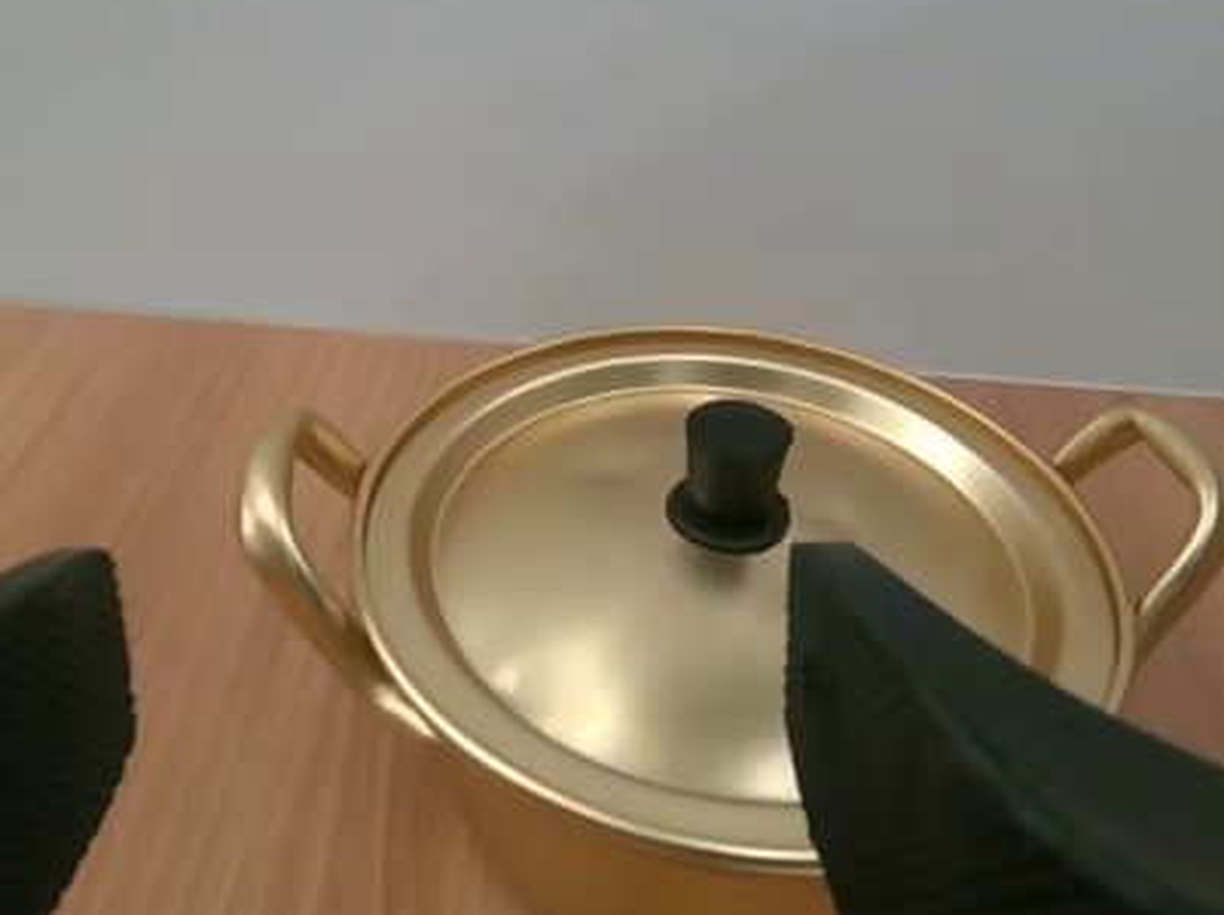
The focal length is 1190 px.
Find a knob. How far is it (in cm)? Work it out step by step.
Pixel: (731, 477)
Edge pixels: (726, 553), (732, 401)
Size in pixels = √((732 - 726)² + (553 - 401)²) = 152 px
Actual size ≈ 3.2 cm
Depth = focal length × actual size / size in pixels = 1190 × 3.2 / 152 = 25.1 cm
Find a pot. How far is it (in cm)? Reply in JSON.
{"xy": [731, 739], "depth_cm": 20.7}
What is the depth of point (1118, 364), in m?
0.449
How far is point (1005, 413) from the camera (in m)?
0.433
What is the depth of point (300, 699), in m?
0.301
